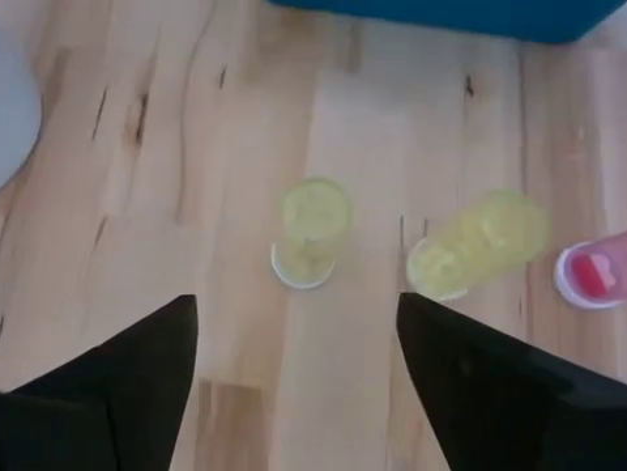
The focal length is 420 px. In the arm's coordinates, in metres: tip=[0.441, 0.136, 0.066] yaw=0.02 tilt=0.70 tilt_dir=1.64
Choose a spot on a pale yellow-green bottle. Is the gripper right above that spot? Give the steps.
Pale yellow-green bottle: pixel (490, 240)
Going straight down, the gripper lands at: (296, 343)
Error right in the picture ≈ 0.052 m
Error up in the picture ≈ 0.020 m
Picture right, in the arm's axes = (cos(yaw), sin(yaw)) = (cos(0.02), sin(0.02)) = (1.000, 0.020)
Picture up, in the arm's axes = (-sin(yaw), cos(yaw)) = (-0.020, 1.000)
Move = error right × picture right + error up × picture up = 0.052 × (1.000, 0.020) + 0.020 × (-0.020, 1.000) = (0.052, 0.021) m
Target = tip + move = (0.441, 0.136) + (0.052, 0.021) = (0.493, 0.157) m
Distance to move = √(0.052² + 0.021²) = 0.056 m
Lined up (within 0.02 m)? 0.056 ≥ 0.02, so no
